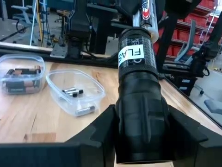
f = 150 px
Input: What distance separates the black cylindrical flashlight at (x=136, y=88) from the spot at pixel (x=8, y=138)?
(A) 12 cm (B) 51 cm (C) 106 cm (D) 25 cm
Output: (D) 25 cm
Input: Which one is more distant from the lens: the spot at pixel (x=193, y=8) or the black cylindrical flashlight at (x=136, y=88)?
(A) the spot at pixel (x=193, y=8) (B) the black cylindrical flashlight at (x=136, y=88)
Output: (A) the spot at pixel (x=193, y=8)
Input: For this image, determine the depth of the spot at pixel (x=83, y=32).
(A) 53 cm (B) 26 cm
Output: (A) 53 cm
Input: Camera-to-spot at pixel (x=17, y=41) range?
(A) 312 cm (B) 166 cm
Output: (A) 312 cm
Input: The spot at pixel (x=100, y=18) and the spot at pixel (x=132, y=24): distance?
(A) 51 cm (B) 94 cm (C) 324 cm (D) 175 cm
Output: (B) 94 cm
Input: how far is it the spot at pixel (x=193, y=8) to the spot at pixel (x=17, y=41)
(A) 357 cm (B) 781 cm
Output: (A) 357 cm
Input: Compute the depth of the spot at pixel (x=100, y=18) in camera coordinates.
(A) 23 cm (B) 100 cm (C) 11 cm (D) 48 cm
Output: (B) 100 cm
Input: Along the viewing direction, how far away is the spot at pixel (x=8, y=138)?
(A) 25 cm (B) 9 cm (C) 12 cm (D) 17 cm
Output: (A) 25 cm
